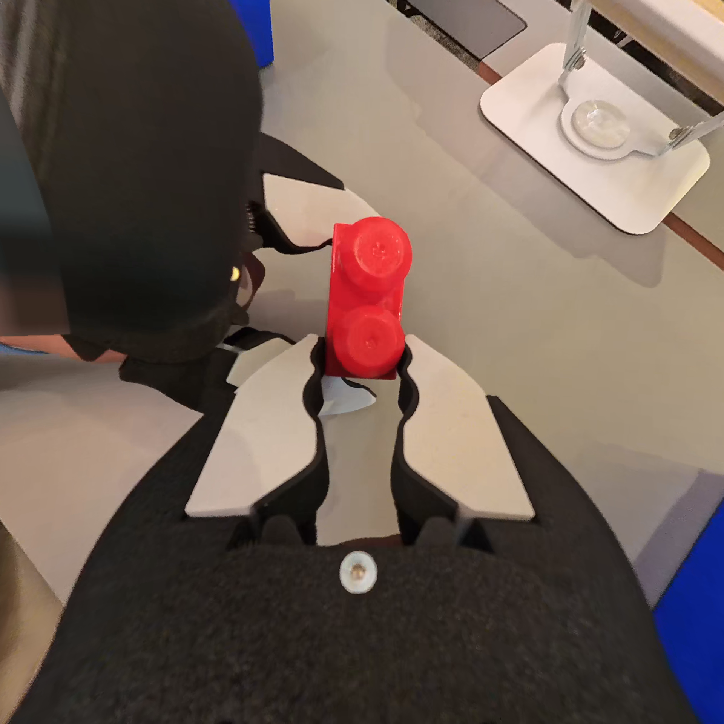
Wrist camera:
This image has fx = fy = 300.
the grey table near (509,313) distance from lens	27.2 centimeters
camera-to-point (498,252) distance	28.7 centimeters
estimated 3D distance, point (430,58) to the grey table near (509,313)	31.0 centimeters
which farther point (291,393) or point (317,356)	point (317,356)
estimated depth of point (430,58)	34.0 centimeters
